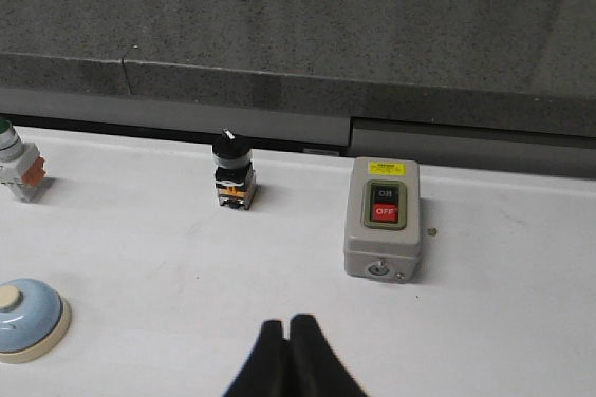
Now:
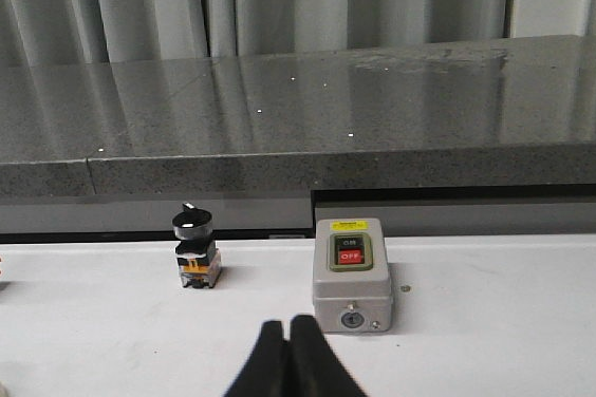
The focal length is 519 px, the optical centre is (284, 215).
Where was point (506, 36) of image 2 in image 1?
out of view
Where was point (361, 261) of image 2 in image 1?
[395, 219]
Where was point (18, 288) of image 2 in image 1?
[63, 188]
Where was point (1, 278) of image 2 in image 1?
[46, 176]
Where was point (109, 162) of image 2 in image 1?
[145, 65]
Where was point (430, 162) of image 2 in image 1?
[481, 103]
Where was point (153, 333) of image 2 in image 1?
[194, 255]
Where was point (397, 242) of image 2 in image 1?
[431, 172]
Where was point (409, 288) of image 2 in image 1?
[435, 232]
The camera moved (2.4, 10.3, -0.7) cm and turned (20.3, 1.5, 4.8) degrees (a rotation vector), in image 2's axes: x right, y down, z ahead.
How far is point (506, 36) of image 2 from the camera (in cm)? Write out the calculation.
Match in image 1: out of view, so can't triangulate
Estimated depth ≈ 103.5 cm
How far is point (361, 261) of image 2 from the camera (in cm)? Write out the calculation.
Match in image 1: (395, 219)
Lens distortion: small
Without the rotation = (395, 219) rotated by (-20.3, -1.5, -4.8) degrees = (396, 401)
Parallax in y = 401 - 261 = 140 px
Pixels from centre = 401 - 215 = 186 px
Depth = (focal length · move down - pixels from centre · move ahead) / parallax = (519 · 10.3 - 186 · (-0.7)) / 140 = (5345.7 - (-130.2)) / 140 = 5475.9 / 140 = 39.1 cm
